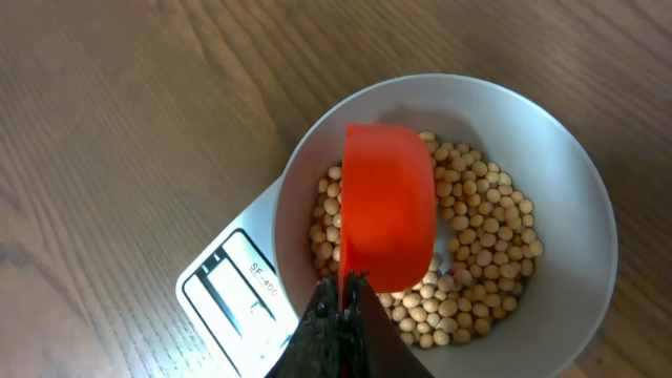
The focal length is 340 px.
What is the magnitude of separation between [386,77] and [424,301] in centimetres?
14.8

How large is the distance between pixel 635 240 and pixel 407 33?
18.3cm

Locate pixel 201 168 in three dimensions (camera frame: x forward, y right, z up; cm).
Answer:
(23.9, -9.2, 1.3)

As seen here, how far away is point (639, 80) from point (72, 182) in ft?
1.27

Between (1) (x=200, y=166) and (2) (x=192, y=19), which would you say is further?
(2) (x=192, y=19)

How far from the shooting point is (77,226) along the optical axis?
9.70 inches

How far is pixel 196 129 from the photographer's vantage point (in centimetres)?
24.6

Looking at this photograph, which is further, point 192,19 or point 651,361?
point 192,19

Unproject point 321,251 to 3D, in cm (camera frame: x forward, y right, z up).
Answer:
(15.1, -0.5, -2.8)

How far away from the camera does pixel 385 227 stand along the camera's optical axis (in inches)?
4.03

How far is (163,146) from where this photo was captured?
0.25 meters

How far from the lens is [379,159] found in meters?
0.11

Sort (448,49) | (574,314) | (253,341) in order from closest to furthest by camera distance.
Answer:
(574,314) → (253,341) → (448,49)

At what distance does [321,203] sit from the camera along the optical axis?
16.0 centimetres

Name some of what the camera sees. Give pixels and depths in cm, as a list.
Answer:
- scoop [389, 200]: 10.3 cm

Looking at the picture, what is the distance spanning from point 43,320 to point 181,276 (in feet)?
0.39

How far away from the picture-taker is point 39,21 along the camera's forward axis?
0.30m

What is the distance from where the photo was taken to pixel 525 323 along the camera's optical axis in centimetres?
13.1
